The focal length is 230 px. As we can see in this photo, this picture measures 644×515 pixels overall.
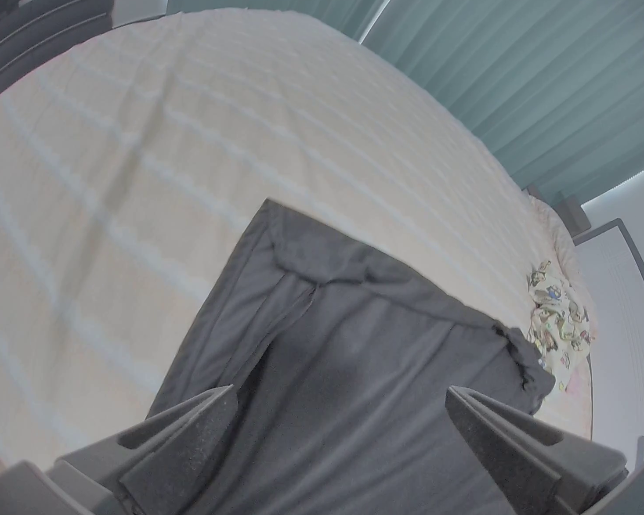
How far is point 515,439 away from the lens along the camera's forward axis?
0.122 ft

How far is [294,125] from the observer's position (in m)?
0.318

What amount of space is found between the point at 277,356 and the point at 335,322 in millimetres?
64

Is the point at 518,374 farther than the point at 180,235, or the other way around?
the point at 518,374

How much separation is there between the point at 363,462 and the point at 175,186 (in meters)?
0.317

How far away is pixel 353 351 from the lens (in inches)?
7.99

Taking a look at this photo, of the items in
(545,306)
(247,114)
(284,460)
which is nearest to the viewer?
(284,460)

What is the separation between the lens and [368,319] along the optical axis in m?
0.225

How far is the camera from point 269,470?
0.126 metres

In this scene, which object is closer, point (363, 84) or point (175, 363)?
point (175, 363)

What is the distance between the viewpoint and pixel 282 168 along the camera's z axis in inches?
10.61

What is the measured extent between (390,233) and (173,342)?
0.272 metres

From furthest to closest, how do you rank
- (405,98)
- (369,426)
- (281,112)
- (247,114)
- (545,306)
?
1. (405,98)
2. (545,306)
3. (281,112)
4. (247,114)
5. (369,426)

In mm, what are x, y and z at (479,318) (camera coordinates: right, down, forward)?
(242, 90, 294)

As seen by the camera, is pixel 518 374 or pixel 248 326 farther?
pixel 518 374

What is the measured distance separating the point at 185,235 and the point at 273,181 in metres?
0.115

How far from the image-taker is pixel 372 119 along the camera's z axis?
437 mm

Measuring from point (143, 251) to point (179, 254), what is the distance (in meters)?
0.033

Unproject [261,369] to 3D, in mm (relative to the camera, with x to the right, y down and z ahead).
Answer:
(-49, 86, 162)

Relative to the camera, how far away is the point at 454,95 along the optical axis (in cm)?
104.6

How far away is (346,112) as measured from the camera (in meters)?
0.404

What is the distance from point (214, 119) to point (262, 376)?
0.305 meters

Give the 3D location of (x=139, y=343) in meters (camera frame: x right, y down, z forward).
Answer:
(-0.139, 0.061, 0.138)
